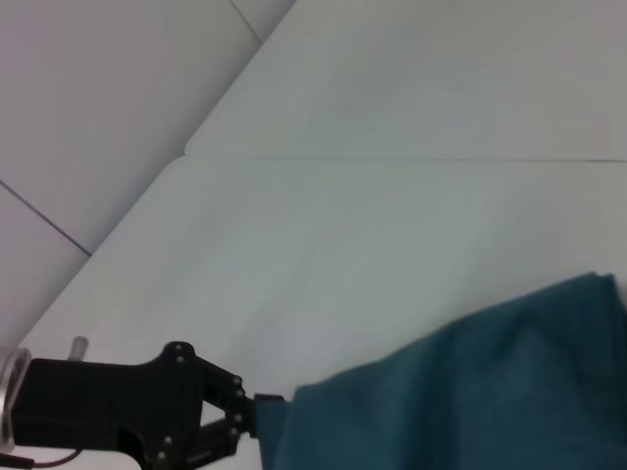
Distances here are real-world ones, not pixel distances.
The direct distance between pixel 50,206 and pixel 299,273 works out to 39.0 cm.
The direct distance between pixel 140,54 and pixel 266,197 works out to 30.8 cm.
The direct distance between pixel 92,163 and pixel 126,1 works out to 20.0 cm.
